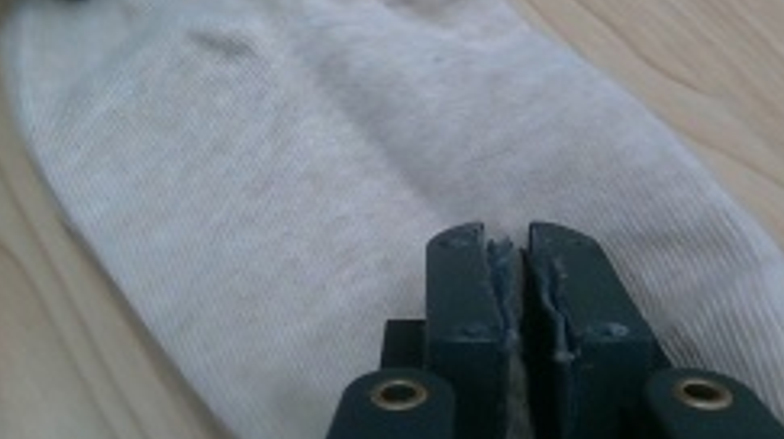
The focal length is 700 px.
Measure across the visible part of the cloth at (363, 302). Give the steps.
True size ≈ 8.1 cm
Endpoints: (226, 431), (603, 78)
Size in pixels = √((603 - 226)² + (431 - 78)²) = 516 px
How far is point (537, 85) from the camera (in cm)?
11.9
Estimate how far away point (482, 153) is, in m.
0.112
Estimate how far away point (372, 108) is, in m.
0.121
